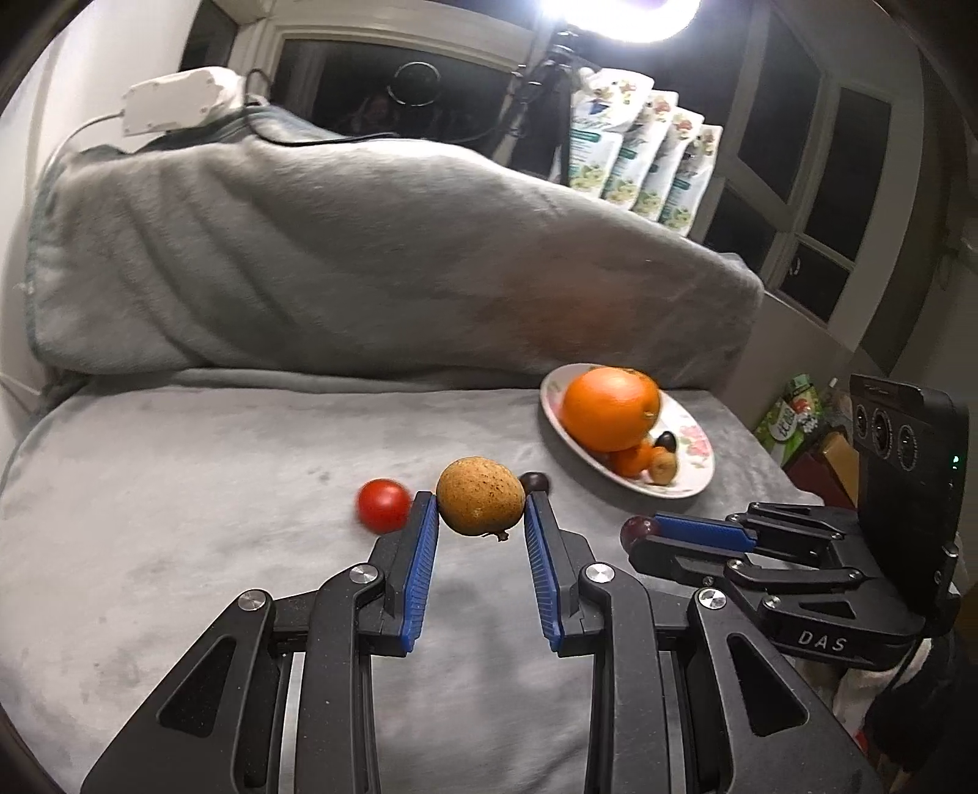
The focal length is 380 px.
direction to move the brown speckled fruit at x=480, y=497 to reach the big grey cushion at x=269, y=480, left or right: left
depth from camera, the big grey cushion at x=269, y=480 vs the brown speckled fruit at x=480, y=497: farther
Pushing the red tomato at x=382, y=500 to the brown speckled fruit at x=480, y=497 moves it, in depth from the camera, closer
